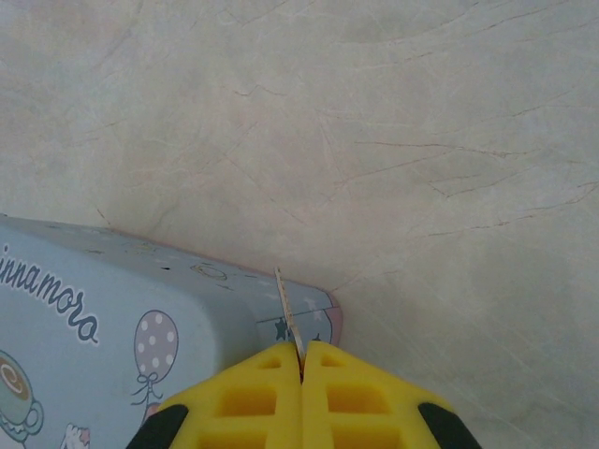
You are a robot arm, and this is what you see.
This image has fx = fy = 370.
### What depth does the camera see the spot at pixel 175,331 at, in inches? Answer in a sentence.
The range from the camera to the spot at pixel 175,331 is 3.5 inches.

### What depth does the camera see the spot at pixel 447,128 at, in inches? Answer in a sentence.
The range from the camera to the spot at pixel 447,128 is 5.3 inches.

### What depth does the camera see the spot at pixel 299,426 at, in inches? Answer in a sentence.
The range from the camera to the spot at pixel 299,426 is 2.3 inches.

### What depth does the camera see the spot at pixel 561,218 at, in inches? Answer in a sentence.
The range from the camera to the spot at pixel 561,218 is 4.5 inches.

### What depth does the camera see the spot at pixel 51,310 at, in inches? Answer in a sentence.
The range from the camera to the spot at pixel 51,310 is 4.5 inches.

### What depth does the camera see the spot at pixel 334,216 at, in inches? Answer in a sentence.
The range from the camera to the spot at pixel 334,216 is 6.0 inches.

